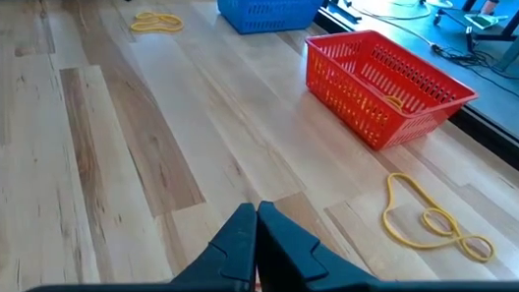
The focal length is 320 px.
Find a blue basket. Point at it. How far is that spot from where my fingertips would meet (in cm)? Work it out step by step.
Where the fingertips would meet: pixel (259, 216), depth ≈ 10.9 cm
Blue basket: pixel (262, 8), depth ≈ 45.5 cm
Forward = object depth − fingertip depth = 45.5 − 10.9 = 34.6 cm
Right of the fingertips ≈ 3.8 cm
Down from the fingertips ≈ -23.8 cm
Distance = √(forward² + right² + down²) = √(34.6² + 3.8² + (-23.8)²) = 42.2 cm
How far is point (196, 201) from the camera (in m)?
0.256
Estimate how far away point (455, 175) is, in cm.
31.4
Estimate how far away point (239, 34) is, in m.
0.479
